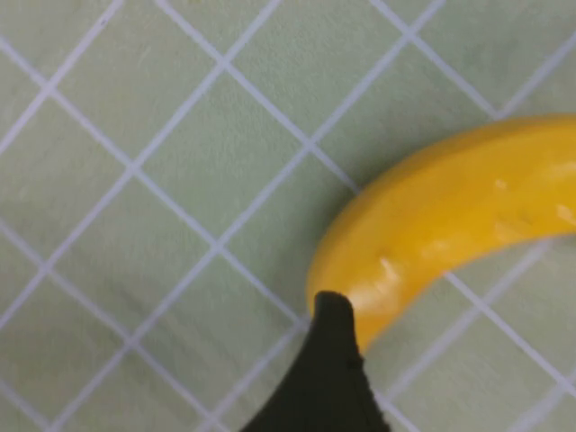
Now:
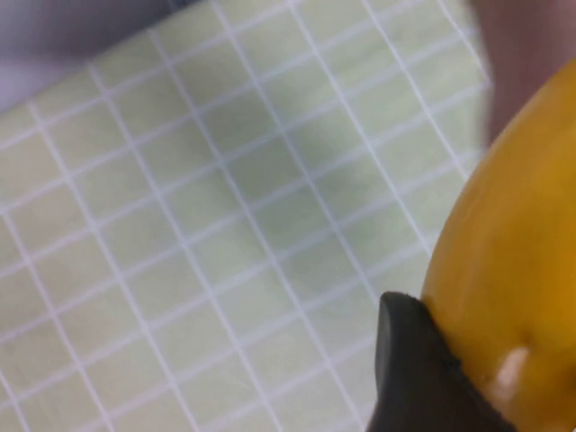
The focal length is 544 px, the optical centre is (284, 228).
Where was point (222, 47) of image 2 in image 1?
out of view
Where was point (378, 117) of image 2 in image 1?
out of view
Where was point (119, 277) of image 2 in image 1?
[219, 66]
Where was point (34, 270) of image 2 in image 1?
[69, 105]
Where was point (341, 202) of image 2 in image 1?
out of view
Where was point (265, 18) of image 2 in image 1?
out of view
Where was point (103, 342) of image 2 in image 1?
[235, 191]
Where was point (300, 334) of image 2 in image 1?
out of view
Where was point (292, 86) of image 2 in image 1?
out of view
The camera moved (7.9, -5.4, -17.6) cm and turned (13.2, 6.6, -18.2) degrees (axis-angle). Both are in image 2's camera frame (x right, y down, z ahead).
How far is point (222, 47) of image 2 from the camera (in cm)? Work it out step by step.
In image 1: out of view, so can't triangulate
Depth by eye ≈ 39.7 cm
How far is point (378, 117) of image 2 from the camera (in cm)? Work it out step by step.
In image 1: out of view, so can't triangulate
Depth by eye ≈ 39.0 cm
